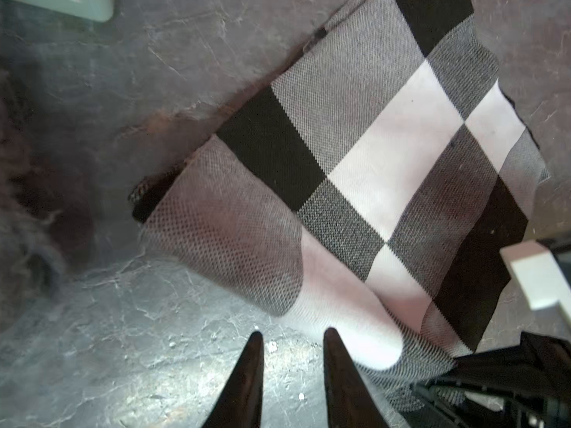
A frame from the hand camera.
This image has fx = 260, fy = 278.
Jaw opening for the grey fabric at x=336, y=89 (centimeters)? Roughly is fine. 8 centimeters
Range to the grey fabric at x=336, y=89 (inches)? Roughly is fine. 9 inches
